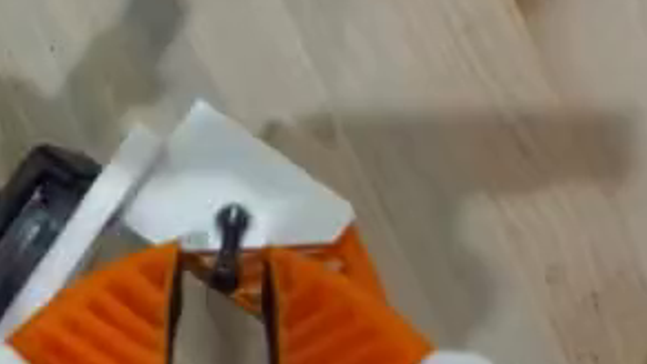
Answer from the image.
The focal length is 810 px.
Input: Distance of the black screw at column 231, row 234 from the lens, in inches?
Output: 8.5 in.
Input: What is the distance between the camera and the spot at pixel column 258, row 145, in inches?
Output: It's about 8.5 in away.
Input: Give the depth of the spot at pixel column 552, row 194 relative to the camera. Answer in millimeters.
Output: It's roughly 388 mm from the lens.
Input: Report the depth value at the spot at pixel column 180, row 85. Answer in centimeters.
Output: It's about 39.0 cm away.
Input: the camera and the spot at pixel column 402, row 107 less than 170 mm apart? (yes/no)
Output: no
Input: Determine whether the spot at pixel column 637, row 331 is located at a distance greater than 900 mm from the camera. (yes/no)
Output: no
